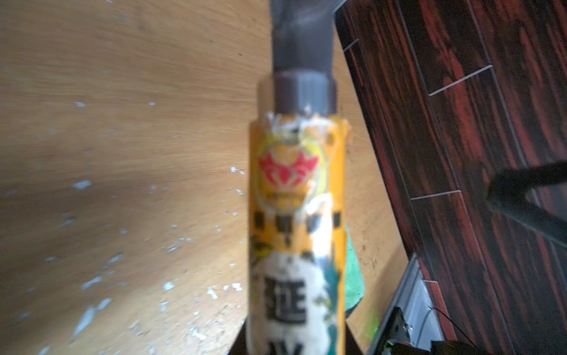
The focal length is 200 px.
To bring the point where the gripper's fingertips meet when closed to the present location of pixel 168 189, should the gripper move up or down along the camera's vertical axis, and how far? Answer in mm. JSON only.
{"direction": "up", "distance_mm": 43}

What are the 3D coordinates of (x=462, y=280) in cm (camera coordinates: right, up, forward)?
(43.6, -23.8, 50.4)

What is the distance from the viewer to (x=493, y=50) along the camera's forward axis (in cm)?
40.3

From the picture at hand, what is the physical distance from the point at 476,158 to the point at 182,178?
1.914 feet

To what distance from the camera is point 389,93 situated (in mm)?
534

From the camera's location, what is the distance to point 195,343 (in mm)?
163

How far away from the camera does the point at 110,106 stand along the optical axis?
15.9cm

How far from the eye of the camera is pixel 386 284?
416 millimetres

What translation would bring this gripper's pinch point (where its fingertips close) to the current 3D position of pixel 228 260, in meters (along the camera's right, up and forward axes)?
(-0.062, -0.024, 0.102)

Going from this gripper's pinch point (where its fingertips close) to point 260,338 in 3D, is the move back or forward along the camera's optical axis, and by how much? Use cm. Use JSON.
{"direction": "back", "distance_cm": 4.8}

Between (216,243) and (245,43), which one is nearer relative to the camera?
(216,243)

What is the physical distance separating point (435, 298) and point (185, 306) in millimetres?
659

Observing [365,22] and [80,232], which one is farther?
[365,22]

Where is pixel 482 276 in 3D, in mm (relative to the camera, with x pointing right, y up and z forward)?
(461, -218, 476)

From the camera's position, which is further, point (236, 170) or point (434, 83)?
point (434, 83)

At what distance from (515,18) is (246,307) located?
2.137 ft

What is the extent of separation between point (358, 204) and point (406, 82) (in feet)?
1.096

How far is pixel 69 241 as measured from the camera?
128mm

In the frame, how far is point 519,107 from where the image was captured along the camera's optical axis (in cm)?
39.4

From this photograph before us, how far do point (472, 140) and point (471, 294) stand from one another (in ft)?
1.179

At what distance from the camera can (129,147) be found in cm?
16.2

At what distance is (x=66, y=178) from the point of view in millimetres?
134

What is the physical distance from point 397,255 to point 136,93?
56.4 cm

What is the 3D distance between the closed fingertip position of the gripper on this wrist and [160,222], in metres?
0.130

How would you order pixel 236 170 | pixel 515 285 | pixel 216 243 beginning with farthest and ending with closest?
pixel 515 285, pixel 236 170, pixel 216 243

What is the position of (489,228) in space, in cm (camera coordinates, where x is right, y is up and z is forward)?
(45.5, -10.3, 45.3)

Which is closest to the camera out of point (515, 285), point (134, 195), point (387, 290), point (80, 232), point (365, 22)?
point (80, 232)
